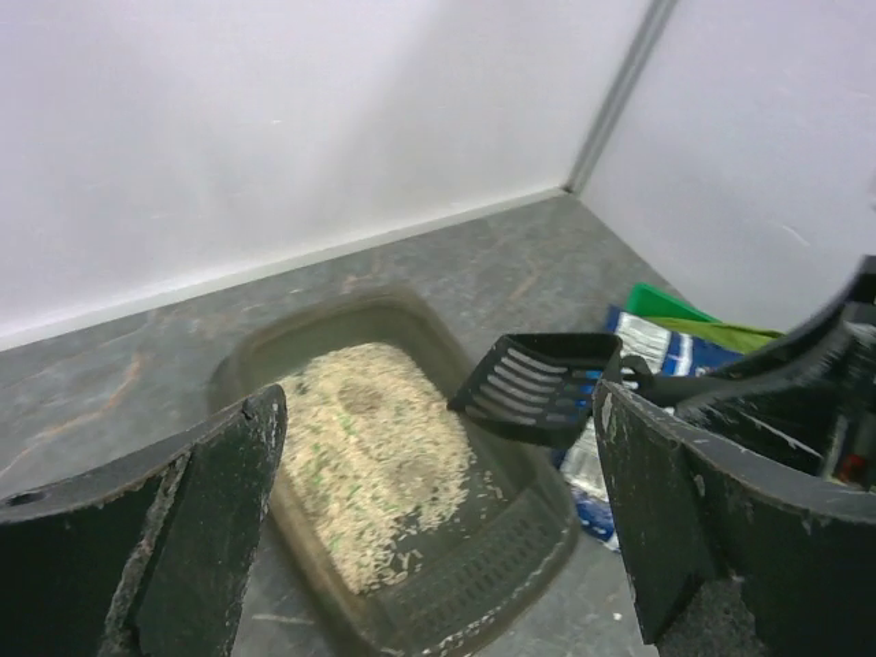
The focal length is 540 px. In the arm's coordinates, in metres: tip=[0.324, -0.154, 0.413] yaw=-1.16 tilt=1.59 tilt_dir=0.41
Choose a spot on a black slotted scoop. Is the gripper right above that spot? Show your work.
Black slotted scoop: at (527, 390)
Going straight down, the gripper lands at: (355, 643)
Error right in the picture ≈ 0.106 m
Error up in the picture ≈ 0.151 m
Picture right, in the arm's axes = (cos(yaw), sin(yaw)) = (cos(-1.16), sin(-1.16)) = (0.399, -0.917)
Picture up, in the arm's axes = (-sin(yaw), cos(yaw)) = (0.917, 0.399)
Move = error right · picture right + error up · picture up = 0.106 · (0.399, -0.917) + 0.151 · (0.917, 0.399) = (0.181, -0.037) m
Target = tip + move = (0.324, -0.154) + (0.181, -0.037) = (0.505, -0.191) m
Length of the move = √(0.181² + (-0.037)²) = 0.185 m
Lined up (within 0.02 m)? 0.185 ≥ 0.02, so no
